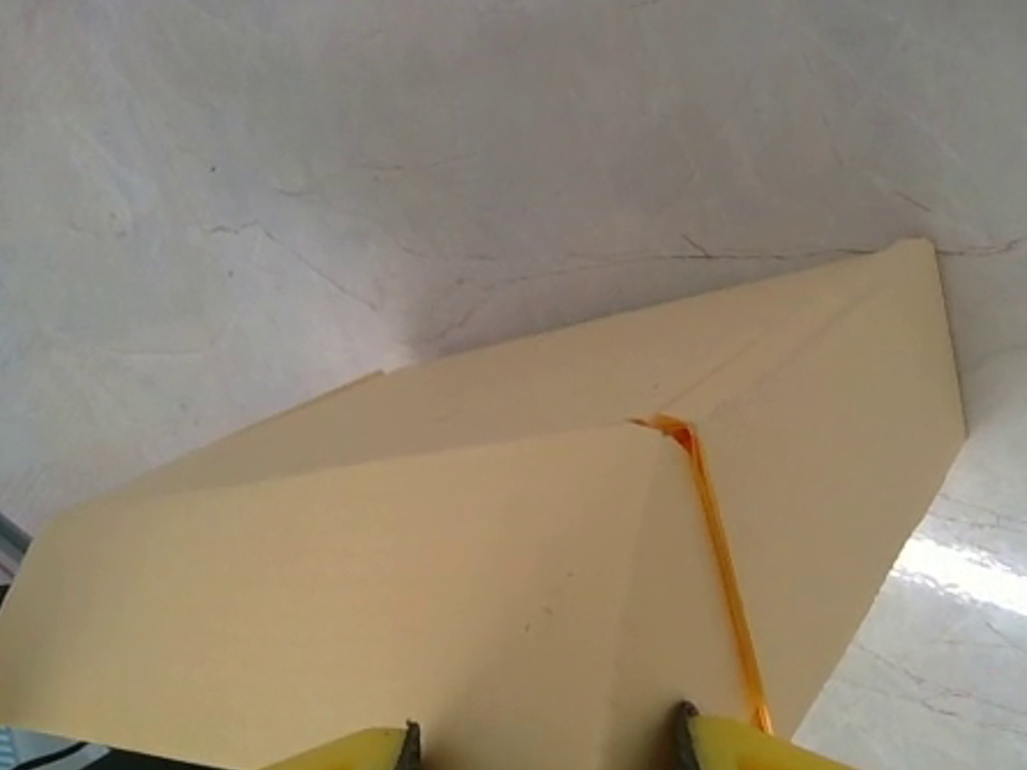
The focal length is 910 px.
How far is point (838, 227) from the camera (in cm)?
17.8
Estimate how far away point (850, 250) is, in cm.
17.7
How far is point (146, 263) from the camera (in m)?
0.355
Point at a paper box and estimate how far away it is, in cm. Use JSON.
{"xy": [458, 545], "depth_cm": 11.0}
